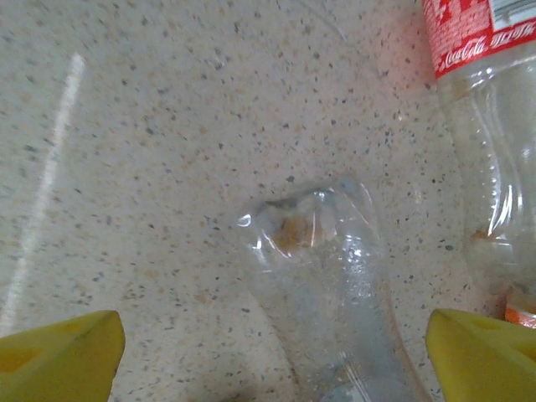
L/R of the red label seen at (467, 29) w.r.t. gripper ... Right
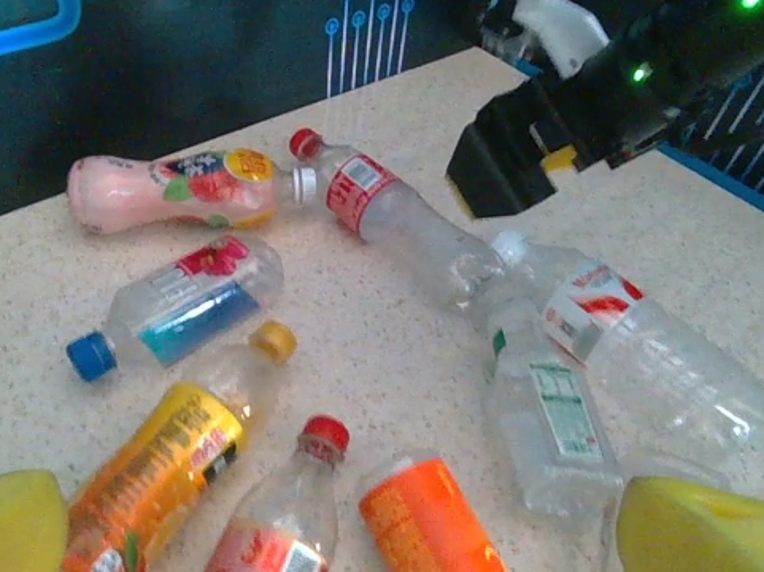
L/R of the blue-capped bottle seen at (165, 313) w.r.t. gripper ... Left
